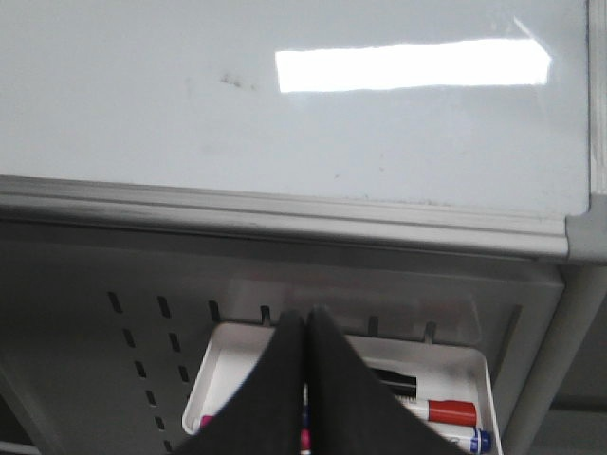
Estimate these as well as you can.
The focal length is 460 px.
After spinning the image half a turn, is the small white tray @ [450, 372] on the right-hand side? No.
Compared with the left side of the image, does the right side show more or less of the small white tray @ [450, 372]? More.
